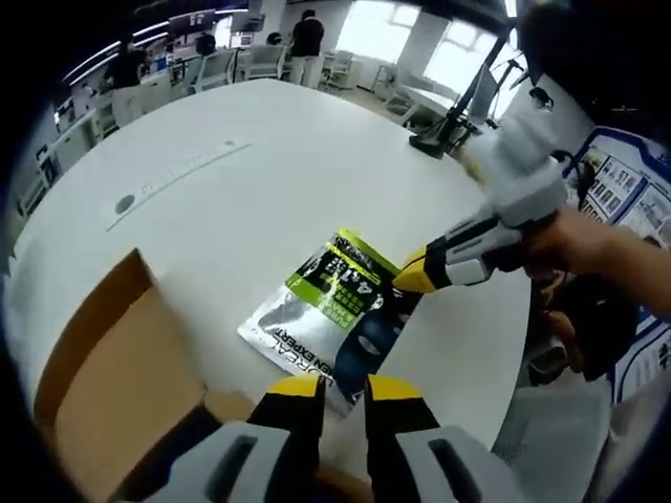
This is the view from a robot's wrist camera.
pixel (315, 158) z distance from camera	0.329 m
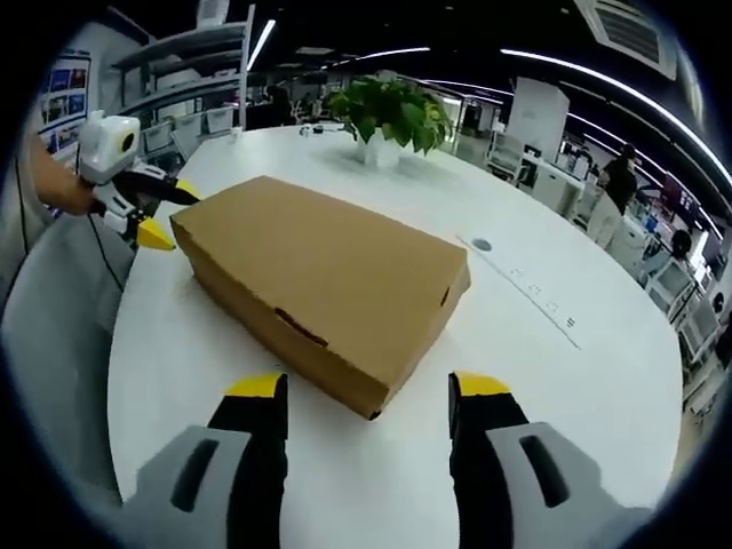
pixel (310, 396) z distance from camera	0.182 m
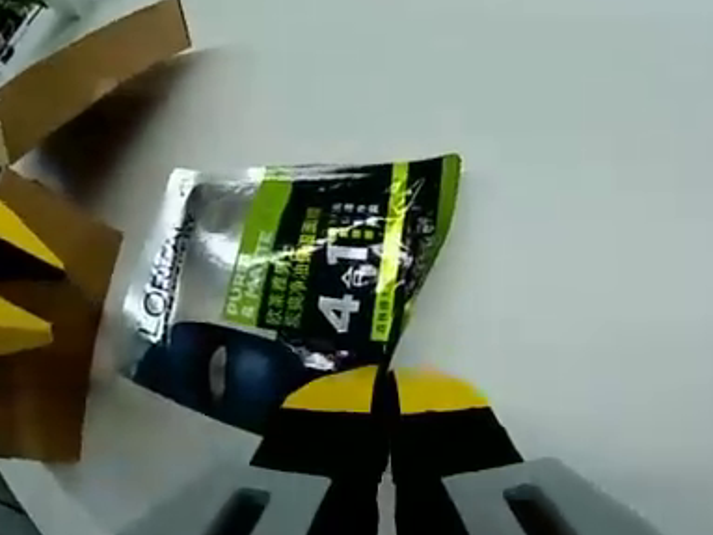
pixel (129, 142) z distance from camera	0.239 m
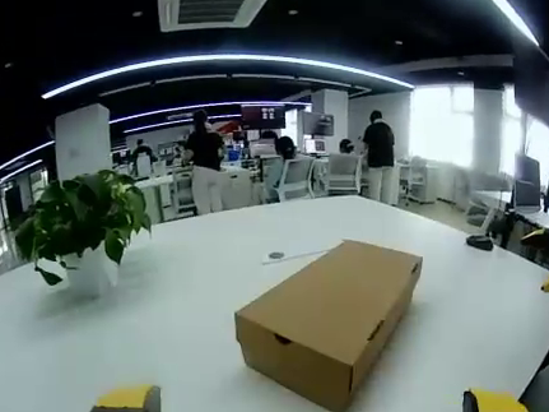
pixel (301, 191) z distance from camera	2.977 m
